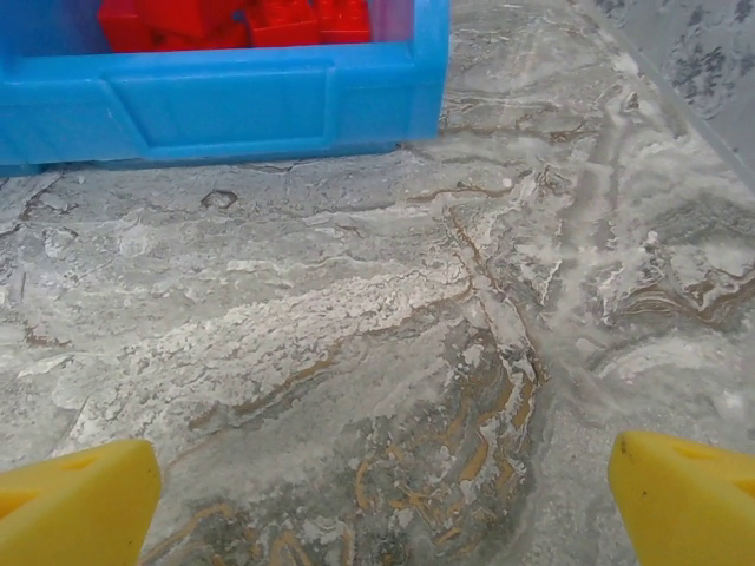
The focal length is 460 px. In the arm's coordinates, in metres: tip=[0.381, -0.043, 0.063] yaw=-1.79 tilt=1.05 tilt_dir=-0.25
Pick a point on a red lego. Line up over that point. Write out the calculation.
Red lego: at (126, 34)
Where the gripper would land: (377, 500)
Error right in the image: about -0.113 m
Error up in the image: about 0.188 m
Image right, in the arm's axes = (cos(yaw), sin(yaw)) = (cos(-1.79), sin(-1.79)) = (-0.217, -0.976)
Image up, in the arm's axes = (-sin(yaw), cos(yaw)) = (0.976, -0.217)
Move = error right * image right + error up * image up = -0.113 * (-0.217, -0.976) + 0.188 * (0.976, -0.217) = (0.208, 0.069) m
Goal = tip + move = (0.381, -0.043) + (0.208, 0.069) = (0.589, 0.026) m
Length of the move = sqrt(0.208^2 + 0.069^2) = 0.219 m
Lined up already (within 0.02 m)? 0.219 >= 0.02, so no
